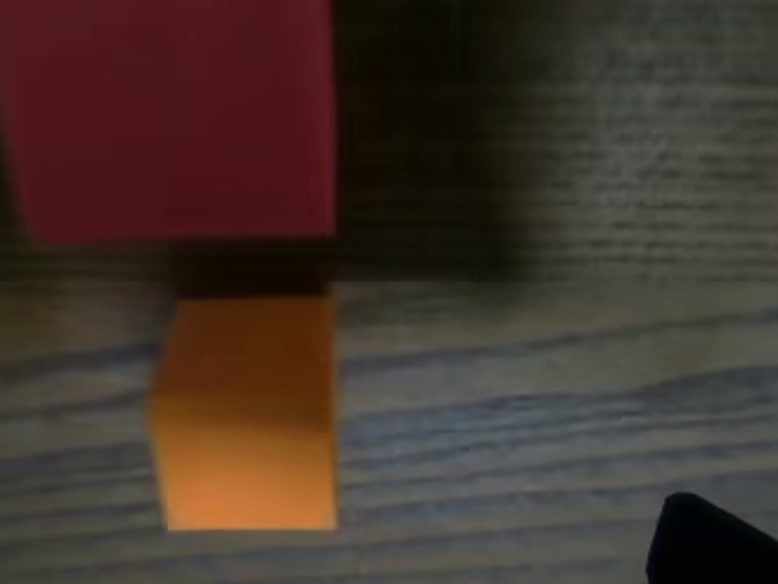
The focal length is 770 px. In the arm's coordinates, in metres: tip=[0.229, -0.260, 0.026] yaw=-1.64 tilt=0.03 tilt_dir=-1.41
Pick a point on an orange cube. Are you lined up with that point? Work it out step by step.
Orange cube: at (244, 417)
Going straight down, the gripper lands at: (307, 475)
Offset right in the picture ~ -0.009 m
Offset up in the picture ~ 0.009 m
Picture right, in the arm's axes = (cos(yaw), sin(yaw)) = (cos(-1.64), sin(-1.64)) = (-0.069, -0.998)
Picture up, in the arm's axes = (-sin(yaw), cos(yaw)) = (0.998, -0.069)
Move = offset right * picture right + offset up * picture up = -0.009 * (-0.069, -0.998) + 0.009 * (0.998, -0.069) = (0.010, 0.008) m
Target = tip + move = (0.229, -0.260) + (0.010, 0.008) = (0.239, -0.252) m
Length of the move = sqrt(0.010**2 + 0.008**2) = 0.013 m
Lined up (within 0.02 m)? 0.013 < 0.02, so yes
